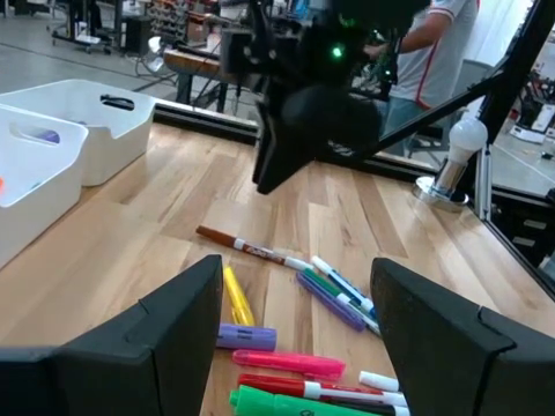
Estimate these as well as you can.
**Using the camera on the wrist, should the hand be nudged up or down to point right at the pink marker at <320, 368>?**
down

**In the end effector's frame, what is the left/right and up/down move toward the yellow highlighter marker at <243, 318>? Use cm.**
left: 3.4 / down: 13.7

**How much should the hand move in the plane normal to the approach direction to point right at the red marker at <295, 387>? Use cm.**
right: 0.7 / down: 15.2

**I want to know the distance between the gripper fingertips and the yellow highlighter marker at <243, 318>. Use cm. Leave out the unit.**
22.1

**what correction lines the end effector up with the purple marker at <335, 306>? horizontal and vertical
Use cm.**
right: 5.1 / down: 15.1

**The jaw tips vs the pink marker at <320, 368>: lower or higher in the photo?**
higher

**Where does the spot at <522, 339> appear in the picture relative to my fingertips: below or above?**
below

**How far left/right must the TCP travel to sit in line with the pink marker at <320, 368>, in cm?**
right: 2.8

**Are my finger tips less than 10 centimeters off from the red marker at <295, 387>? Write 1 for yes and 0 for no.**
0

